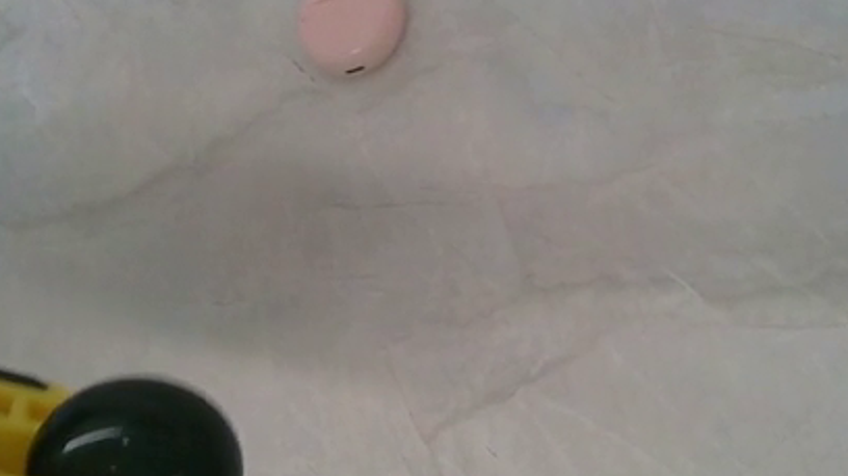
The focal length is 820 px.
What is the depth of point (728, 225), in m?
0.290
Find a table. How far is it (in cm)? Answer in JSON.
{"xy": [738, 208], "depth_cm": 29.0}
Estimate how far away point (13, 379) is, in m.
0.208
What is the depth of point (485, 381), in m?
0.308
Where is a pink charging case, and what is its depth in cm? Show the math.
Position in the image: (354, 17)
Edge pixels: (298, 19), (408, 19)
Size in the image = 408 - 298 = 110 px
Actual size ≈ 5.0 cm
Depth = focal length * actual size / size in the image = 820 * 5.0 / 110 = 37.3 cm
